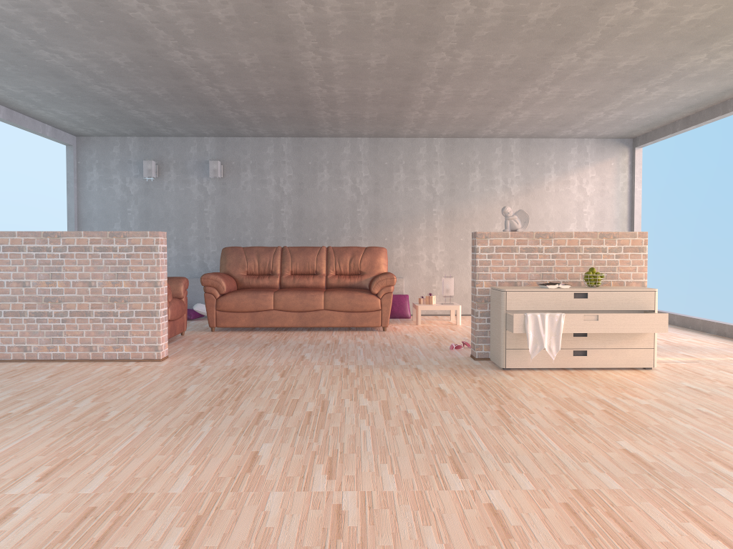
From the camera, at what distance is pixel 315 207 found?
878cm

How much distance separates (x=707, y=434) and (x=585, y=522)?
1.37 meters

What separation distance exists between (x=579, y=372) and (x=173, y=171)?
622 cm

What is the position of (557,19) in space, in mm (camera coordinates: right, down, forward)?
(1301, -1734, 4314)

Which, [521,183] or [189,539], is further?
[521,183]

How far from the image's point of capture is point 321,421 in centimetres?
333

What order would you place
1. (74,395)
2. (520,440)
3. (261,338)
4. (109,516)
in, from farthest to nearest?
(261,338)
(74,395)
(520,440)
(109,516)

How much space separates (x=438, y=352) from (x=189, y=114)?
4.05 m

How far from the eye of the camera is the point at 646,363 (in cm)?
477

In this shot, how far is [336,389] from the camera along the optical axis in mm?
4088

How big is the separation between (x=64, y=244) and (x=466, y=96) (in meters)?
4.02

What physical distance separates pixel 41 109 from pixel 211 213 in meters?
2.46

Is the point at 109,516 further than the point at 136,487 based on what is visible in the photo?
No

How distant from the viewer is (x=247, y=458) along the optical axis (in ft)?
8.95

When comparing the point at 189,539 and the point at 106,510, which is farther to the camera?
the point at 106,510

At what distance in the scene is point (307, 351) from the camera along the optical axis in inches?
224

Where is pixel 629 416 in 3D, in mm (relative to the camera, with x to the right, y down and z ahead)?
(1421, 768, 3430)

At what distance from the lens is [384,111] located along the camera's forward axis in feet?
23.4

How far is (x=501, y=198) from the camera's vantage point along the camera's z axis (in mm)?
8819

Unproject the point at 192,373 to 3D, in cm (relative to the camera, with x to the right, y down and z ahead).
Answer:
(-128, 73, 464)

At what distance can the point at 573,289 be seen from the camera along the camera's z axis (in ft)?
15.6

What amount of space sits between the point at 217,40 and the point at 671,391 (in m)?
4.00

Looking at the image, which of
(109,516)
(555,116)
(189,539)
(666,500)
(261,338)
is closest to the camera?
(189,539)
